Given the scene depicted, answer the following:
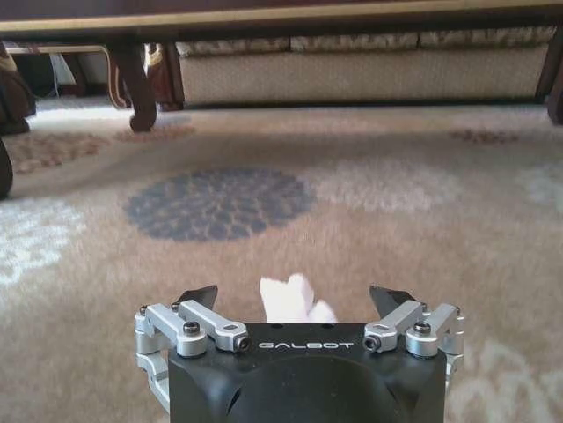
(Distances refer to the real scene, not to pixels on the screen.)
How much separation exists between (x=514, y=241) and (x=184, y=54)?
1.56 metres

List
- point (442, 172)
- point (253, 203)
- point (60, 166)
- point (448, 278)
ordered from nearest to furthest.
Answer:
point (448, 278) < point (253, 203) < point (442, 172) < point (60, 166)

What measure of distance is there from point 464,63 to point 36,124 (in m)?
1.89

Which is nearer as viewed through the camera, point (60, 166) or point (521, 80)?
point (60, 166)

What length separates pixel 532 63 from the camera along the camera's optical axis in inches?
57.44

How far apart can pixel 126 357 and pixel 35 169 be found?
0.80 metres

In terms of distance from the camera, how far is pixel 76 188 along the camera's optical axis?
0.76 metres

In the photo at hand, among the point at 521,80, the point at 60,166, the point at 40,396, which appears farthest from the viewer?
the point at 521,80

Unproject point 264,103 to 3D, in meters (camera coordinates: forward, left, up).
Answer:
(1.706, 0.063, 0.545)

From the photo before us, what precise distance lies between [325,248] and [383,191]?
0.25m

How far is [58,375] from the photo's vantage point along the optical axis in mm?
309

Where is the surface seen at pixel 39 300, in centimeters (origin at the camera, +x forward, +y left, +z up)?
(40.8, 28.5, -10.3)

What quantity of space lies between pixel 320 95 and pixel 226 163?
90.9cm

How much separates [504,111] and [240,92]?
3.835ft

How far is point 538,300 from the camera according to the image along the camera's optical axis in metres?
0.37

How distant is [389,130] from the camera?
3.838ft

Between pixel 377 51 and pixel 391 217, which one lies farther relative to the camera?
pixel 377 51

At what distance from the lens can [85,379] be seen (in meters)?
0.30

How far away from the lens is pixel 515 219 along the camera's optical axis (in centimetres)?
54.6

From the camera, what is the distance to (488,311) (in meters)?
0.36

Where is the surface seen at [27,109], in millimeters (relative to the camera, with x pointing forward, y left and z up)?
(1347, 984, 410)

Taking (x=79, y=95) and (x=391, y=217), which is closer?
(x=391, y=217)

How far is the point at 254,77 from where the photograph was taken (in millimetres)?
1613
